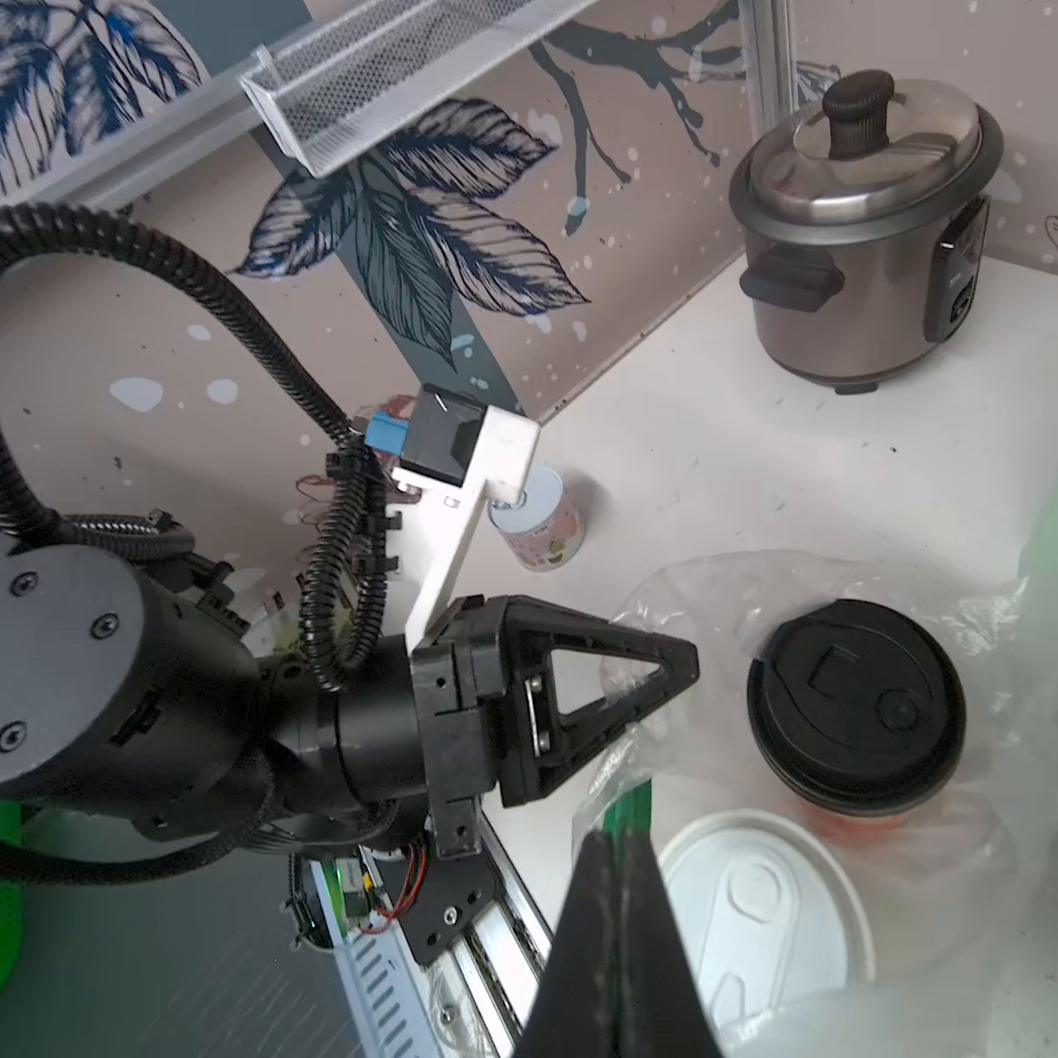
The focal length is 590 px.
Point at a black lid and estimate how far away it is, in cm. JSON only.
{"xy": [858, 707], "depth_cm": 24.3}
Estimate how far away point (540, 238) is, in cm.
66.0
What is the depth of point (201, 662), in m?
0.165
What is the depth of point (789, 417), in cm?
58.6
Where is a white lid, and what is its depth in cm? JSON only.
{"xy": [775, 931], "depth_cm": 21.3}
